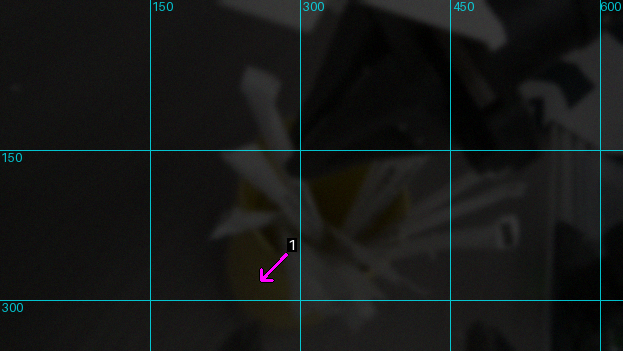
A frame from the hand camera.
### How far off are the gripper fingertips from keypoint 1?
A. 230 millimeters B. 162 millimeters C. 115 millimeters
B

